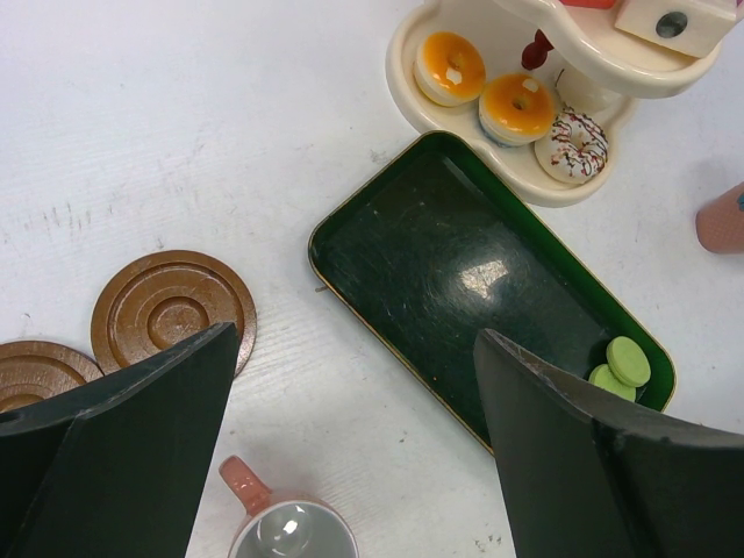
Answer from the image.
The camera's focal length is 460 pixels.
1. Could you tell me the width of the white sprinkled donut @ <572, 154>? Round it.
The real width of the white sprinkled donut @ <572, 154> is roughly 6 centimetres.
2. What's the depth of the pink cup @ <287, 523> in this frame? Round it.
Seen from the camera, the pink cup @ <287, 523> lies at a depth of 28 centimetres.
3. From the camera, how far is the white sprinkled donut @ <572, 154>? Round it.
Along the camera's viewing axis, the white sprinkled donut @ <572, 154> is 41 centimetres out.
